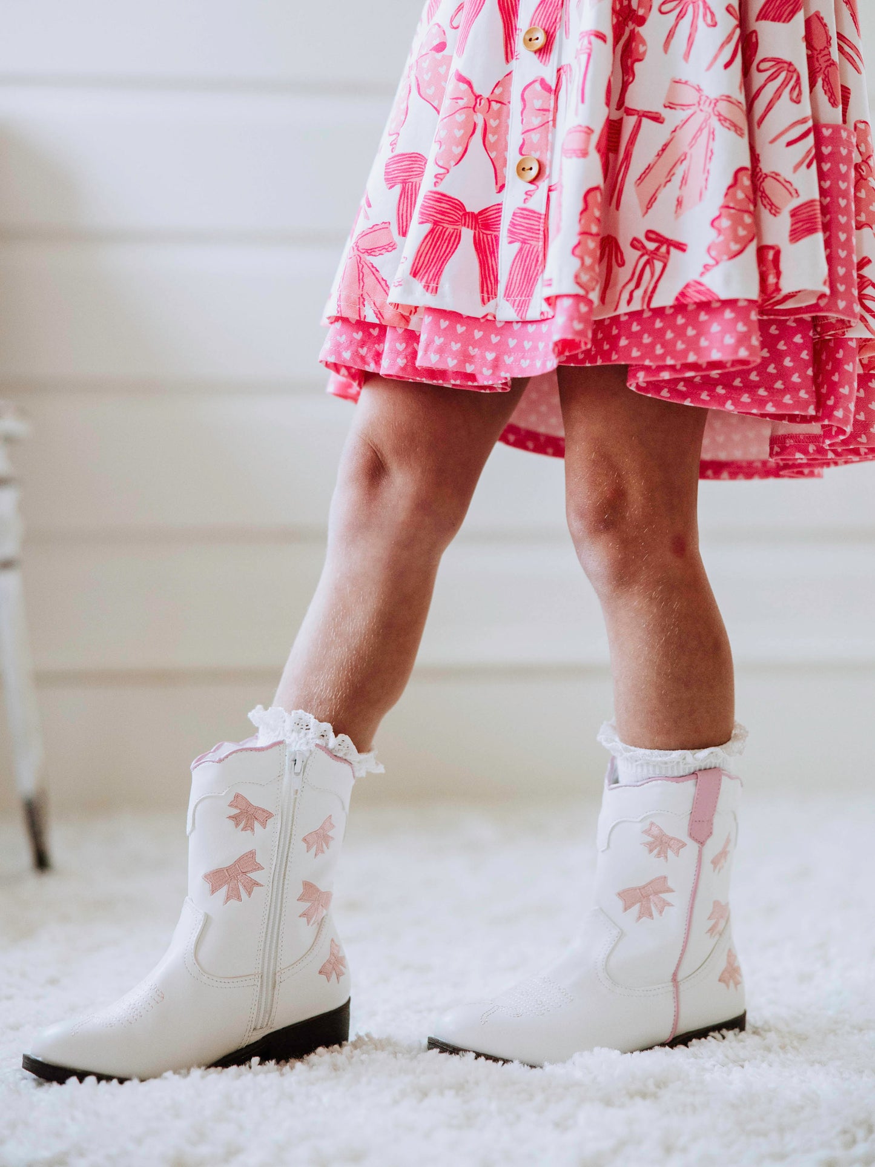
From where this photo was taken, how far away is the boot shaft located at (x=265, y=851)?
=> About 87.0 cm
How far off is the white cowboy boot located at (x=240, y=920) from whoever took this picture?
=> About 86.3 cm
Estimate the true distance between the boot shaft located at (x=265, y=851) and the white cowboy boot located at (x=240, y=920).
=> About 4.5 cm
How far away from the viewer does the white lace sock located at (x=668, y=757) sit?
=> About 88.4 cm
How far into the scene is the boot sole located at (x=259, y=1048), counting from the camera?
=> About 86.7 cm
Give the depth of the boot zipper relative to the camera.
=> About 87.2 cm
